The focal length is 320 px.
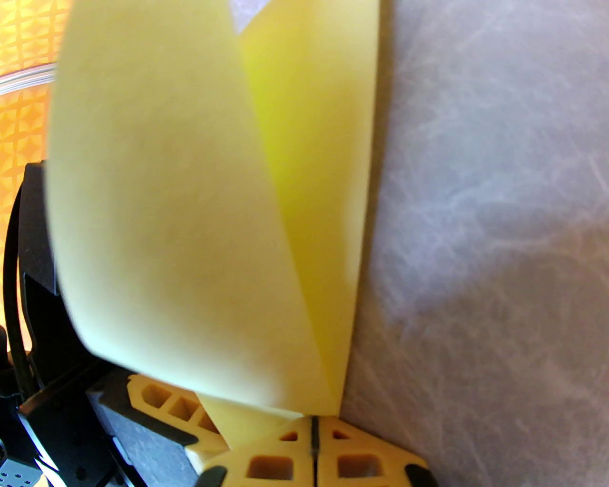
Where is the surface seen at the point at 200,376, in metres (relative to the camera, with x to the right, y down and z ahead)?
(-0.028, 0.031, 0.077)

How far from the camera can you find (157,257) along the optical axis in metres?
0.07

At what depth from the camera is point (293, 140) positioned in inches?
2.58

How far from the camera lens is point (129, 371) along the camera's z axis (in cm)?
10.3

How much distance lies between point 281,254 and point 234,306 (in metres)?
0.02

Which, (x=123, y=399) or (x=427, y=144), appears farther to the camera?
(x=123, y=399)

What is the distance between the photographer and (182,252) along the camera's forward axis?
6.6 cm

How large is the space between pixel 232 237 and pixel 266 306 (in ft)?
0.06

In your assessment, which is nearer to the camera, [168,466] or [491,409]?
[491,409]

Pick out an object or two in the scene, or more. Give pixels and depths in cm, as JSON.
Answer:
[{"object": "sheet", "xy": [166, 213], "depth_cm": 6.3}]

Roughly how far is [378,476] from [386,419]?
15 millimetres

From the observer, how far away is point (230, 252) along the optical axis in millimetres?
68

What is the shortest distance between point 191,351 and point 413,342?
0.05 meters

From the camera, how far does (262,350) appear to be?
7.4cm

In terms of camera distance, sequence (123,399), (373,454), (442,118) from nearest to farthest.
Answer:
(442,118)
(373,454)
(123,399)

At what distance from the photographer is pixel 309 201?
0.220ft

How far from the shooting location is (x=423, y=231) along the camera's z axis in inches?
2.14

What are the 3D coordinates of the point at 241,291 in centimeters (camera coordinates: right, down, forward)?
(-1.5, 0.7, 7.0)
